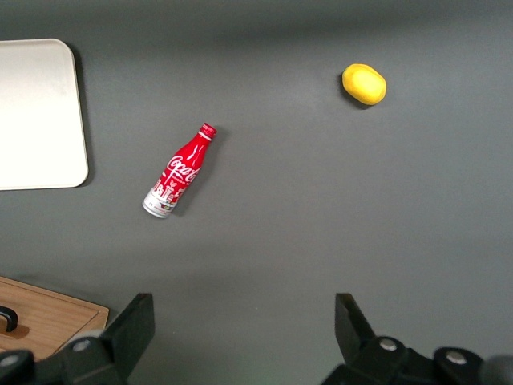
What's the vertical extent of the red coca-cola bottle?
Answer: about 0.051 m
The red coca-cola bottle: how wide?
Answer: about 0.052 m
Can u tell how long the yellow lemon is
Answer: about 0.078 m
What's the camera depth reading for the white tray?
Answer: about 0.581 m
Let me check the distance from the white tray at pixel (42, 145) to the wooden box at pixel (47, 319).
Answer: about 0.323 m
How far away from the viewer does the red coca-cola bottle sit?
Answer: about 0.534 m
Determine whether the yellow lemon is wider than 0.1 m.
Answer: no
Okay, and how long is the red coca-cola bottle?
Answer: about 0.193 m
